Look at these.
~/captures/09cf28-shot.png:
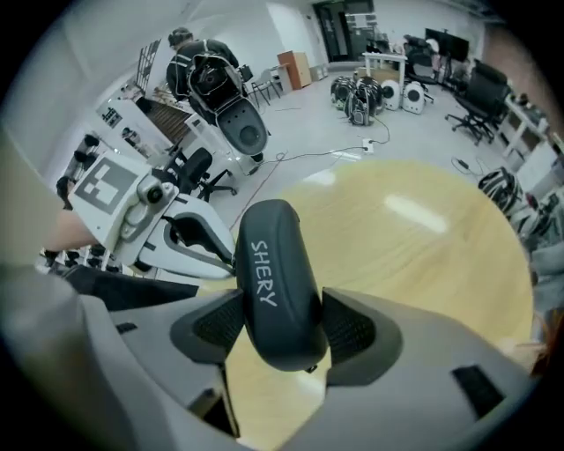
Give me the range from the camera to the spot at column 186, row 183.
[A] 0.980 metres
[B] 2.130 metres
A
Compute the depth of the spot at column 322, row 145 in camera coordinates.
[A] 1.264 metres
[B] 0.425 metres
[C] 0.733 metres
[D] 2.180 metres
A
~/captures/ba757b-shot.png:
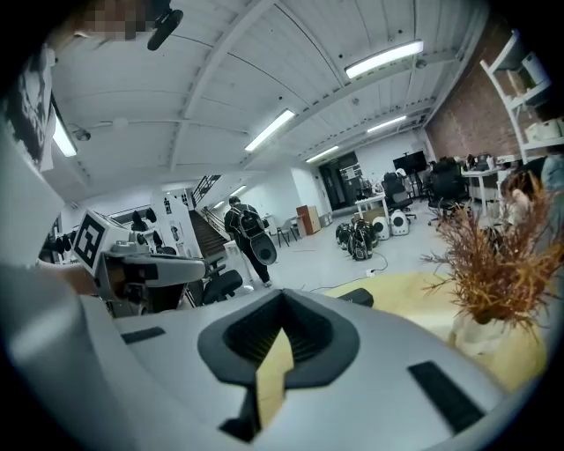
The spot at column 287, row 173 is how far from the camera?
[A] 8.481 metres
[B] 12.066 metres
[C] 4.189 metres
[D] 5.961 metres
C
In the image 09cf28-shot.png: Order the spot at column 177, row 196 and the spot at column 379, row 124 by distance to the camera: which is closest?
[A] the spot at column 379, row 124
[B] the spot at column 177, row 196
B
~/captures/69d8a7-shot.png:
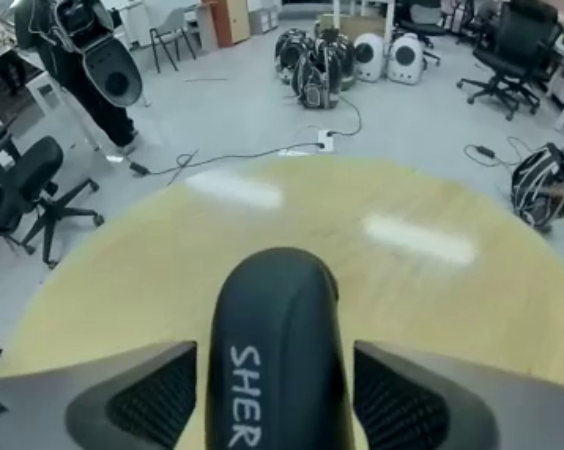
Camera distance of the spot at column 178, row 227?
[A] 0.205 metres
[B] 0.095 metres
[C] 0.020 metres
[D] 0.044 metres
A
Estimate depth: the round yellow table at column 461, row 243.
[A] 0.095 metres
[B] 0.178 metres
B
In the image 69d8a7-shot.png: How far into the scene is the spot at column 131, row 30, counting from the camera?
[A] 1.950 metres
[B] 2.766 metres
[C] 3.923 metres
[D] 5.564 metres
B
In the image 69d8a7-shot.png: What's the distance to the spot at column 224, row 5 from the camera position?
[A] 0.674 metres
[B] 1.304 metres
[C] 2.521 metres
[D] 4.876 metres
C
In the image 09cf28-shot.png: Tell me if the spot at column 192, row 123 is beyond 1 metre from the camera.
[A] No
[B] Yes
B
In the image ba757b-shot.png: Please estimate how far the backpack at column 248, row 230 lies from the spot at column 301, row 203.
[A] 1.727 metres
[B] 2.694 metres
B
